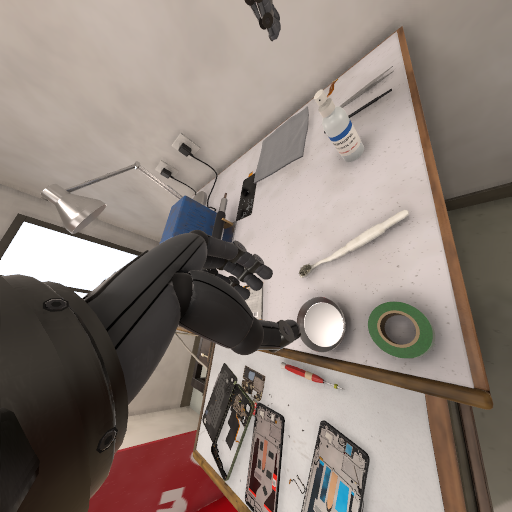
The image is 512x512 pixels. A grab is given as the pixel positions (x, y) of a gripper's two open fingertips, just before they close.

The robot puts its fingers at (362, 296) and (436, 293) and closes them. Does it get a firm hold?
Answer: No

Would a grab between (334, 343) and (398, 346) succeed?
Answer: No

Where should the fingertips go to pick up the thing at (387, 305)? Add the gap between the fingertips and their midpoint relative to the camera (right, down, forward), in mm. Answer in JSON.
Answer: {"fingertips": [[390, 363], [410, 296]], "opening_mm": 84, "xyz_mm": [175, 89, 235]}

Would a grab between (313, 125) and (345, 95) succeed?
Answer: Yes

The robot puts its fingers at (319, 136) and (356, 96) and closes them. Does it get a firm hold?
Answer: No

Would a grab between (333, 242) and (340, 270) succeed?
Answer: Yes

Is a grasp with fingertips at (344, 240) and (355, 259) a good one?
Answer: Yes

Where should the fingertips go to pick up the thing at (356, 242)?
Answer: [[342, 242], [350, 259]]

